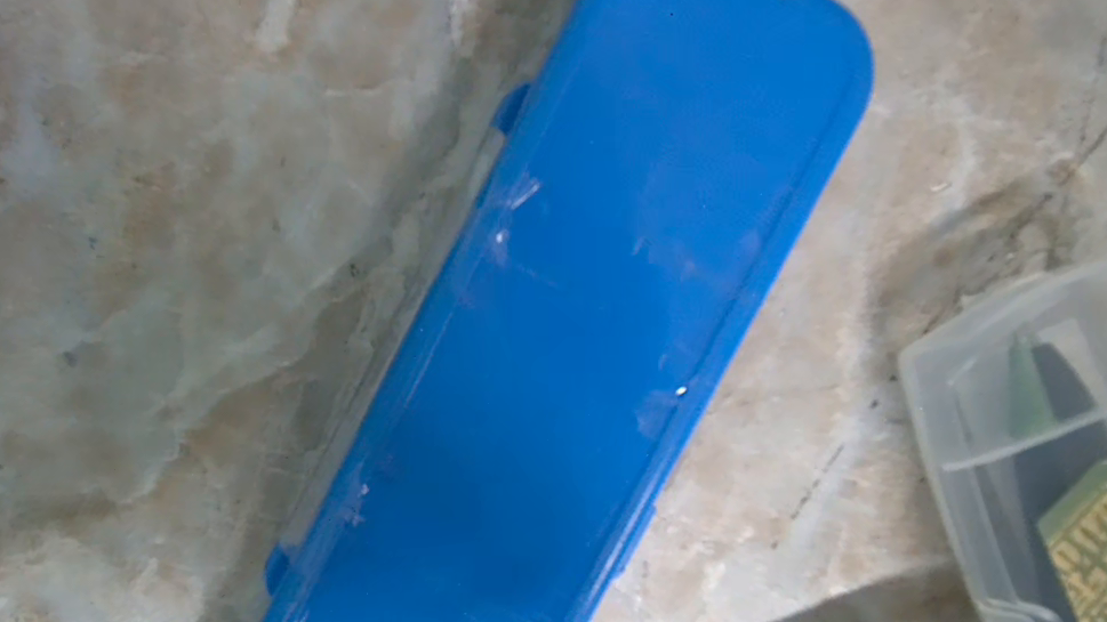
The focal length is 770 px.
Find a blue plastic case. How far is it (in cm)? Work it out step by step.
Location: (542, 392)
Endpoints: (408, 329), (674, 468)
Apparent size = √((674 - 408)² + (468 - 329)²) = 300 px
Real size ≈ 5.3 cm
Depth = focal length × real size / apparent size = 770 × 5.3 / 300 = 13.6 cm
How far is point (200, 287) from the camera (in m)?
0.141
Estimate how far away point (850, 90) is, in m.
0.132
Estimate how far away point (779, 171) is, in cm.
13.3
